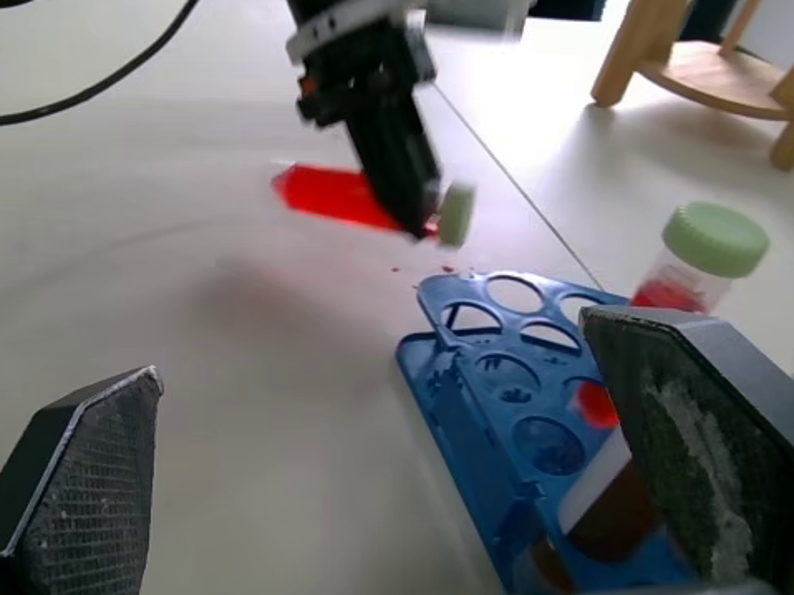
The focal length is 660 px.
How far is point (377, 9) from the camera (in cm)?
27.8
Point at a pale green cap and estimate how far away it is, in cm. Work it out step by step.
Location: (716, 239)
Edge pixels: (672, 217), (759, 261)
Apparent size = √((759 - 672)² + (261 - 217)²) = 97 px
Physical size ≈ 3.2 cm
Depth = focal length · physical size / apparent size = 660 · 3.2 / 97 = 21.8 cm
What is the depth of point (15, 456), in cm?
7.2
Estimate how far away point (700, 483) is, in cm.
7.4
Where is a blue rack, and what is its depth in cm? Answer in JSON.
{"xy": [493, 386], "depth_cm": 26.8}
